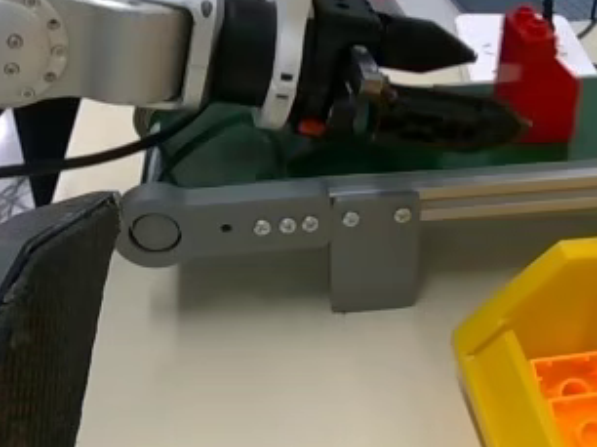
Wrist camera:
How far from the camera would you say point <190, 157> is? 36.2 cm.
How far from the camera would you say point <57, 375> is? 8.2 cm.
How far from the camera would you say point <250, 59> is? 31.7 cm.
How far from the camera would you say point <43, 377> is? 7.8 cm.
